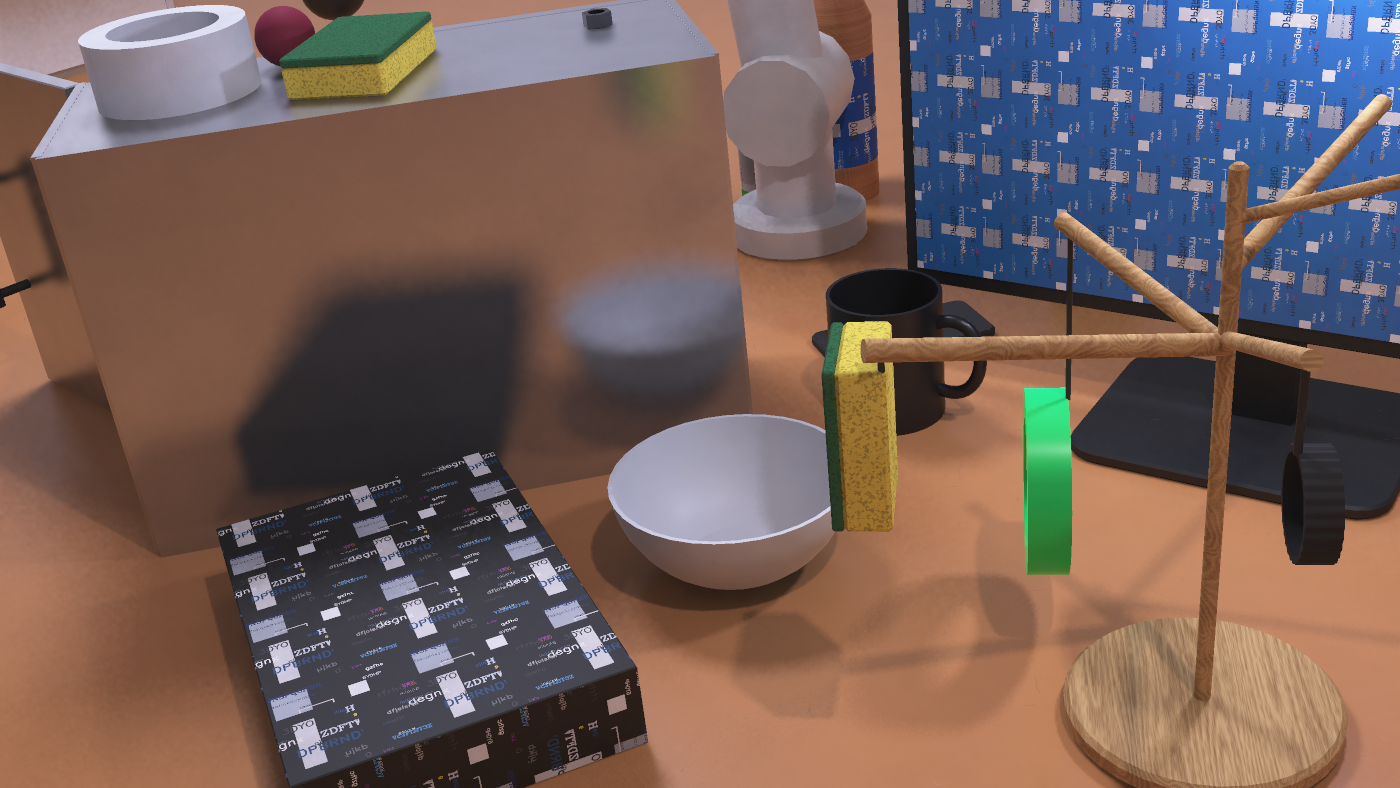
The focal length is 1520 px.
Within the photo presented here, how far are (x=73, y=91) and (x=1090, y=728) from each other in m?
0.822

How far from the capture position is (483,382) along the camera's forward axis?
42.85 inches

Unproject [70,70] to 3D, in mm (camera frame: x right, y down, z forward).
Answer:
(-992, -510, 2398)

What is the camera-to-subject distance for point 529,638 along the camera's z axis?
2.880ft

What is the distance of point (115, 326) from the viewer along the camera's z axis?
1018 mm

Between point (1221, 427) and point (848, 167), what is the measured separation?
0.849 m

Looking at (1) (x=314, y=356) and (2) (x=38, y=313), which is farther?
(2) (x=38, y=313)

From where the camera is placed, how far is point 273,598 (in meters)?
0.941

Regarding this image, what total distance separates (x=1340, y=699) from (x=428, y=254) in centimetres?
63.0

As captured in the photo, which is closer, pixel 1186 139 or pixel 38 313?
pixel 1186 139

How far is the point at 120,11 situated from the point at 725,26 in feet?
3.196

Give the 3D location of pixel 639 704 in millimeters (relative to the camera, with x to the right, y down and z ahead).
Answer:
(-34, 175, 857)

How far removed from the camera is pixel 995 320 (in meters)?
1.306

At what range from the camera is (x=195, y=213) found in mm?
994

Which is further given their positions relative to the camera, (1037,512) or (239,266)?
(239,266)

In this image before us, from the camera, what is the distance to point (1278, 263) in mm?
1028

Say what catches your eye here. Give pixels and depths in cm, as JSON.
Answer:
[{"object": "bowl", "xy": [727, 499], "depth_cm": 106.8}]

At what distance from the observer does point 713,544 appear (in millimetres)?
927
